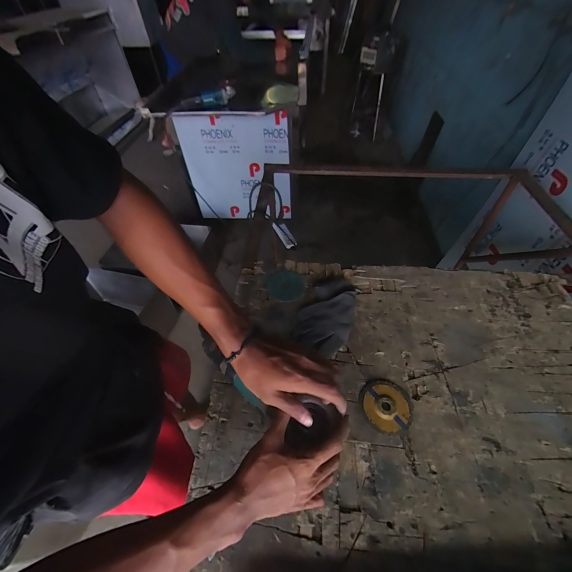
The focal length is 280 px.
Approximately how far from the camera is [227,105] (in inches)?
56.90

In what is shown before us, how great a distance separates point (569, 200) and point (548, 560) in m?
1.061

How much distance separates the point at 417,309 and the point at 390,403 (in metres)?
0.232

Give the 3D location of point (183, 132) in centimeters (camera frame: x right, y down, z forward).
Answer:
(-59.6, -88.8, 161.4)

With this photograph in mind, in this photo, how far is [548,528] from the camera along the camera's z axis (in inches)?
15.01

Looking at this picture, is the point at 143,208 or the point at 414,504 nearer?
the point at 143,208

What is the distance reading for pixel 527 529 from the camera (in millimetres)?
381

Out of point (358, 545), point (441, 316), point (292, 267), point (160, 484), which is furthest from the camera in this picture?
point (292, 267)

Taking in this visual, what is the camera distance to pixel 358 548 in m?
0.372

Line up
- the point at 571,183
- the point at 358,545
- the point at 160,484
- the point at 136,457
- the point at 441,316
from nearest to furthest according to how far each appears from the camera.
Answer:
1. the point at 358,545
2. the point at 136,457
3. the point at 160,484
4. the point at 441,316
5. the point at 571,183

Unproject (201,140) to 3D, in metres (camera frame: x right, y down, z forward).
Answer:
(-0.494, -0.852, 1.634)

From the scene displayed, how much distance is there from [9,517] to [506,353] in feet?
2.525

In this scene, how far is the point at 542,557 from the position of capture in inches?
14.09

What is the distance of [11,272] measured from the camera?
0.725 ft

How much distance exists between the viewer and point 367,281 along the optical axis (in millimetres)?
675

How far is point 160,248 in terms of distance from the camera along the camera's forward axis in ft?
1.128

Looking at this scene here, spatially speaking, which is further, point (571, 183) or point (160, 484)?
point (571, 183)

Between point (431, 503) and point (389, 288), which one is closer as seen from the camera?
point (431, 503)

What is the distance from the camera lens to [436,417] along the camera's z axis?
1.573 ft

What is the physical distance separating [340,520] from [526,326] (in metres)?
0.530

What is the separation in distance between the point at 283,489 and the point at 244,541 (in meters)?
0.135

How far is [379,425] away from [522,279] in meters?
0.509

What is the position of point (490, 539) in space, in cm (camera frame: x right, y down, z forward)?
(27.4, 34.0, 37.3)
